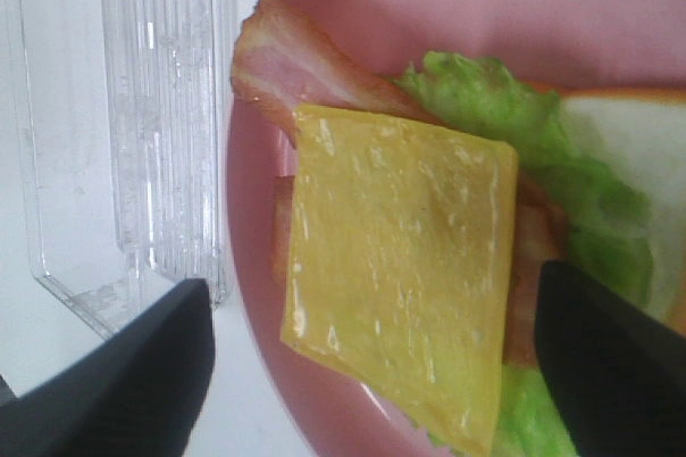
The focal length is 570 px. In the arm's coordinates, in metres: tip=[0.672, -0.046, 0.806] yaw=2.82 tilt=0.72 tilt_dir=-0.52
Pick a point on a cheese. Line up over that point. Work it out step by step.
Cheese: at (392, 265)
Spot straight below the gripper: (456, 257)
Error right in the picture: about -0.021 m
Error up in the picture: about -0.008 m
Picture right, in the arm's axes = (cos(yaw), sin(yaw)) = (cos(2.82), sin(2.82)) = (-0.949, 0.316)
Picture up, in the arm's axes = (-sin(yaw), cos(yaw)) = (-0.316, -0.949)
Move = error right * picture right + error up * picture up = -0.021 * (-0.949, 0.316) + (-0.008) * (-0.316, -0.949) = (0.022, 0.001) m
Target = tip + move = (0.672, -0.046) + (0.022, 0.001) = (0.694, -0.045) m
Length of the move = sqrt(0.022^2 + 0.001^2) = 0.022 m
Already lined up (within 0.02 m)? 0.022 >= 0.02, so no
